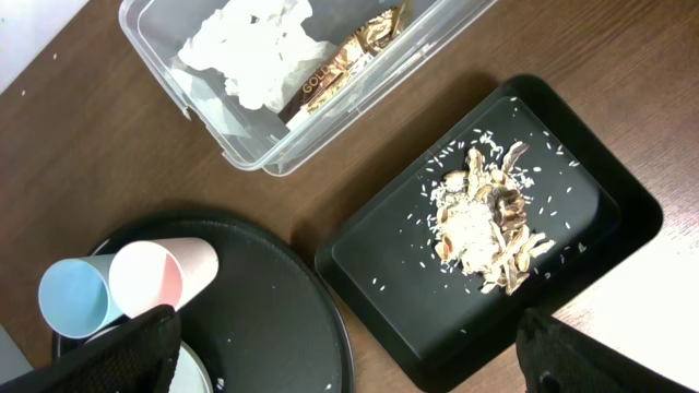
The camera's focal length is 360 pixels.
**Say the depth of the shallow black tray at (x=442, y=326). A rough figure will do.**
0.37 meters

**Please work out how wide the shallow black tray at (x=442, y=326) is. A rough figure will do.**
0.19 meters

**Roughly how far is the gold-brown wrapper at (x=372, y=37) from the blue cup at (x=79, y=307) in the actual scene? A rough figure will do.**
0.40 meters

